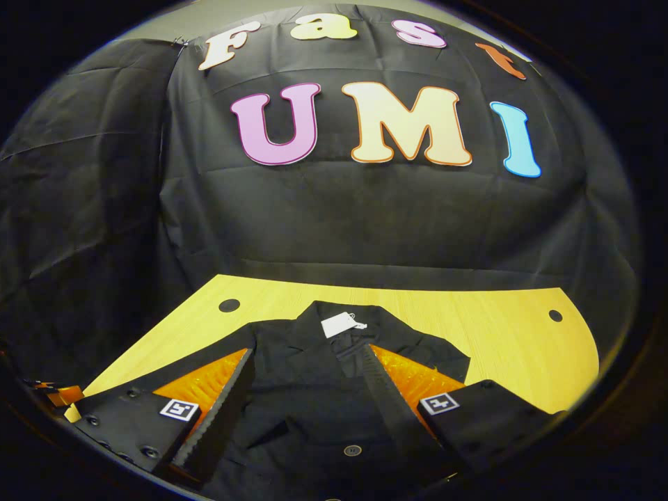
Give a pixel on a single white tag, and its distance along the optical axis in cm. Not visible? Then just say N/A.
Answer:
(339, 324), 43 centimetres
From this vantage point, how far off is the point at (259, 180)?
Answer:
68 centimetres
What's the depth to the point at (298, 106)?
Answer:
56 centimetres
